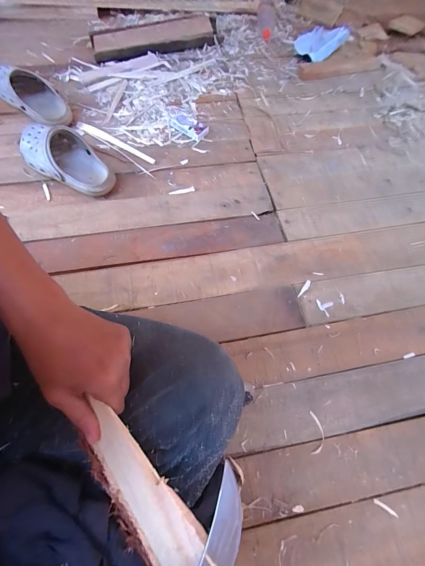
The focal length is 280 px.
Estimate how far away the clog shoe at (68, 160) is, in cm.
66.0
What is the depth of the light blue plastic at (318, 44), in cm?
97.2
